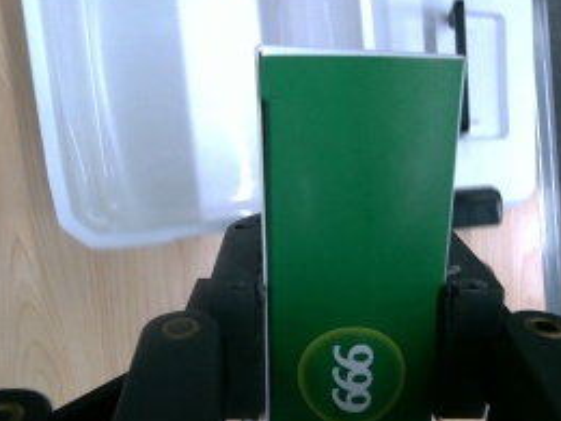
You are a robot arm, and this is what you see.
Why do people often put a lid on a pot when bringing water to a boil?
The lid traps heat, so the water boils faster.

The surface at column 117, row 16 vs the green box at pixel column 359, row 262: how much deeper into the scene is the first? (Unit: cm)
The difference in camera distance, the surface at column 117, row 16 minus the green box at pixel column 359, row 262, is 27 cm.

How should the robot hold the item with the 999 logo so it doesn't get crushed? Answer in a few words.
Grip its sides gently.

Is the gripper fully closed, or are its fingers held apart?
Its fingers are held apart, with a green box between them.

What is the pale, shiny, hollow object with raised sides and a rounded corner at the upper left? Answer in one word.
Bin

